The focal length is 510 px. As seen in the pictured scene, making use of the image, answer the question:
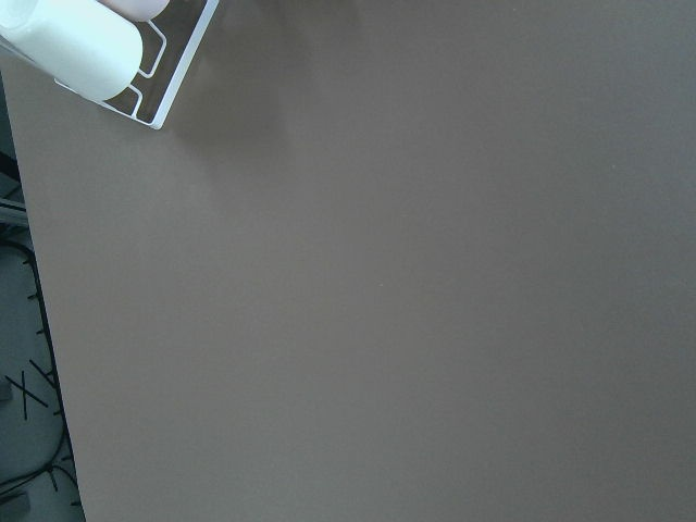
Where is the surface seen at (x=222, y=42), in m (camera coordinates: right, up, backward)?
(-0.123, 0.216, -0.495)

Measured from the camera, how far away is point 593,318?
0.402m

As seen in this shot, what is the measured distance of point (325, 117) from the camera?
1.526 ft

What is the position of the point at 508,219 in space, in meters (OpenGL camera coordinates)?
(0.133, 0.037, -0.422)

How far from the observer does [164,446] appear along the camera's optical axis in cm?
47.3

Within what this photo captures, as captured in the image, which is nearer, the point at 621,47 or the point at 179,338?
the point at 621,47

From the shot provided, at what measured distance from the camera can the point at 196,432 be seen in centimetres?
46.8

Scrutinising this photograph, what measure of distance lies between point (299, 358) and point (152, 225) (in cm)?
19.6

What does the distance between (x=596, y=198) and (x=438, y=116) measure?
14.7 cm

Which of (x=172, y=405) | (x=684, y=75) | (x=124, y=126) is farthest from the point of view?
(x=124, y=126)

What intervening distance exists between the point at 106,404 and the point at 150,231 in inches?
6.82

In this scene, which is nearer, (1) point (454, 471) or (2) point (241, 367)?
(1) point (454, 471)

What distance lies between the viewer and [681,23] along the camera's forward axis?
40.6 cm

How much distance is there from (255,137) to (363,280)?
0.171m

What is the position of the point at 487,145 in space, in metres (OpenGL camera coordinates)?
(0.119, 0.101, -0.431)

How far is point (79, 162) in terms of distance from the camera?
20.44 inches

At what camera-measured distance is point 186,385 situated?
1.553ft

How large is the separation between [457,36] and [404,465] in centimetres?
37.4

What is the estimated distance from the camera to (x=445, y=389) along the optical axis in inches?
16.62

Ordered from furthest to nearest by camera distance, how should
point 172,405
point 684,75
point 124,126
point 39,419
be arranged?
point 39,419 → point 124,126 → point 172,405 → point 684,75

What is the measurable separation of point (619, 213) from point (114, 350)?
470 mm

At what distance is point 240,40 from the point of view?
490 millimetres

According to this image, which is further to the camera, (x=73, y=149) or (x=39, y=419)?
(x=39, y=419)
